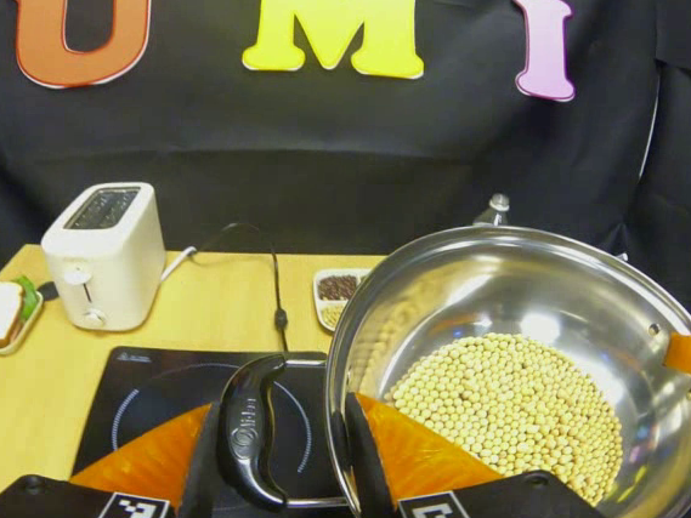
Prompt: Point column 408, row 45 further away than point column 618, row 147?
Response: no

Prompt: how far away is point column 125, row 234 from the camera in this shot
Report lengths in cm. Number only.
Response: 41.5

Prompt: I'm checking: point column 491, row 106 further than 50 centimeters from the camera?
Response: yes

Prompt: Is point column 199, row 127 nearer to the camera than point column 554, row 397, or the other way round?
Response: point column 554, row 397

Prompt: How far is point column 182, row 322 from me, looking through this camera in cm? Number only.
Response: 50.5

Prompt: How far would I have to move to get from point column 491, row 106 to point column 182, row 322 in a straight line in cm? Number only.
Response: 72.2

